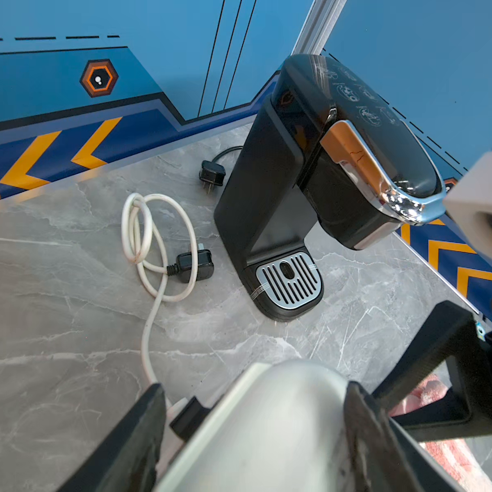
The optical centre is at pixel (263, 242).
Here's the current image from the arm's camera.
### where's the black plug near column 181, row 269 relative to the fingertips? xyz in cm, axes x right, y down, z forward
(-9.3, -1.9, 24.7)

